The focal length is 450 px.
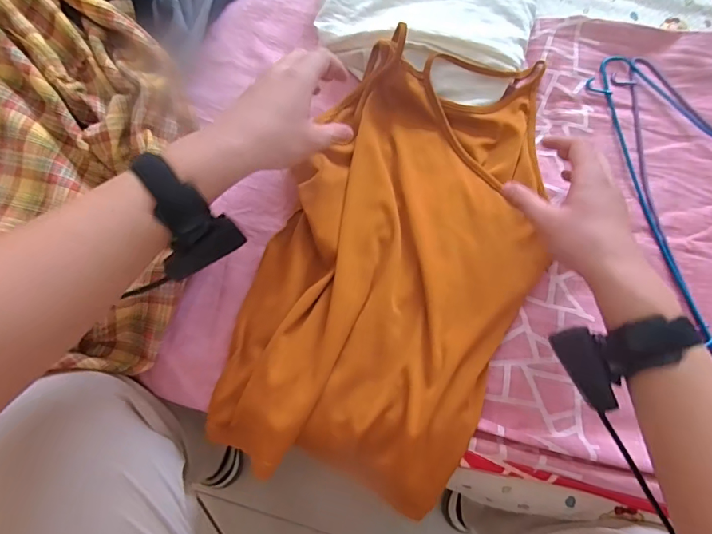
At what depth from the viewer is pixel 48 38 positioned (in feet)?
1.59

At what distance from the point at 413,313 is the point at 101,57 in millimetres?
417

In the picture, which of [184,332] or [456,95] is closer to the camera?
[184,332]

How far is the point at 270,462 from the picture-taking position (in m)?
0.43

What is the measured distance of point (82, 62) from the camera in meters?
0.49

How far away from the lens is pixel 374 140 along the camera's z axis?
513 millimetres

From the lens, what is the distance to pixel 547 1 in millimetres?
592

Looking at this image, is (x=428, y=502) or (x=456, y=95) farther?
(x=456, y=95)

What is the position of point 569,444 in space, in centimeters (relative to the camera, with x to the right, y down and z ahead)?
(19.9, 16.5, 41.7)

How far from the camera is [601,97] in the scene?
552 mm

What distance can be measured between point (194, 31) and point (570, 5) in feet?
1.62

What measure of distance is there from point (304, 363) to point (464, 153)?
30.0 centimetres

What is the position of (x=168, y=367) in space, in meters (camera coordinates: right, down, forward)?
(-0.185, 0.099, 0.453)

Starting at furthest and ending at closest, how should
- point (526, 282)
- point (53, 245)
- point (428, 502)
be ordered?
1. point (526, 282)
2. point (428, 502)
3. point (53, 245)

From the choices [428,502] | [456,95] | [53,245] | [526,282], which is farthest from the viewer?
[456,95]

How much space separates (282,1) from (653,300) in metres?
0.56

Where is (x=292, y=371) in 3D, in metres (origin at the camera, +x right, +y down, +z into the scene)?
(-0.060, 0.100, 0.435)

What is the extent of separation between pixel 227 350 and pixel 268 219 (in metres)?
0.15

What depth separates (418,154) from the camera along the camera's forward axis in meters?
0.52

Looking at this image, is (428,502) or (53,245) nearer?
(53,245)

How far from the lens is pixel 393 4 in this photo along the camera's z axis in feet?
1.76

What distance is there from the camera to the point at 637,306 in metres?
0.35

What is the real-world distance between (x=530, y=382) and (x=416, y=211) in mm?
211
